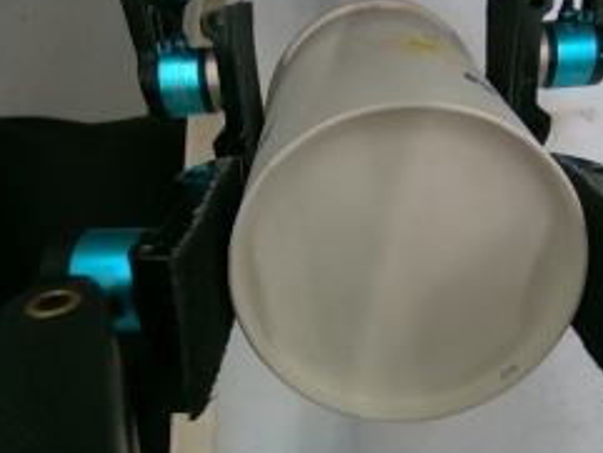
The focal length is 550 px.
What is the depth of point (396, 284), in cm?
8.3
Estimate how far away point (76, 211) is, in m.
0.321
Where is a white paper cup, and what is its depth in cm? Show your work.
Location: (406, 251)
Endpoints: (246, 333), (519, 122)
Size in pixels = sqrt((519 - 246)^2 + (333 - 122)^2) = 345 px
Actual size ≈ 5.1 cm
Depth = focal length * actual size / size in pixels = 550 * 5.1 / 345 = 8.1 cm
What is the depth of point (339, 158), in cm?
7.5
